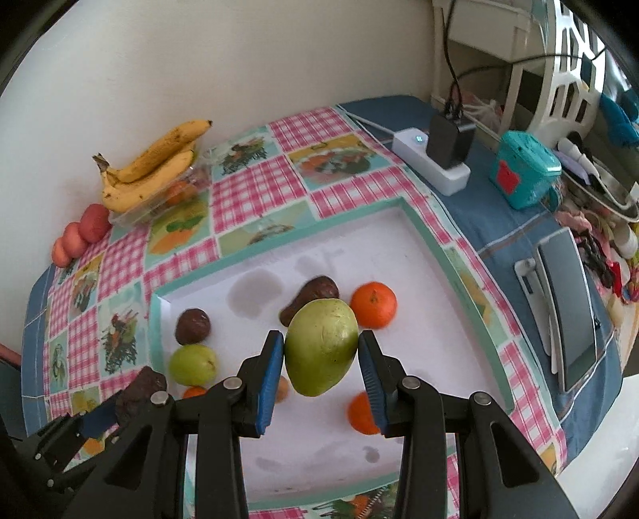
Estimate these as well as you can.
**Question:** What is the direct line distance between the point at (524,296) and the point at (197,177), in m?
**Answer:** 0.437 m

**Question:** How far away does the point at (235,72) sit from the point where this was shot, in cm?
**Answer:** 30.1 cm

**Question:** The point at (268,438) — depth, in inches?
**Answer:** 6.8 in

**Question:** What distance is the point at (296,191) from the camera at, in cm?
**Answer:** 28.8 cm

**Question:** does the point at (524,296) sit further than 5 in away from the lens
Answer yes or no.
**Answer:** yes

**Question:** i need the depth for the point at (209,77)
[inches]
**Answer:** 11.4 in

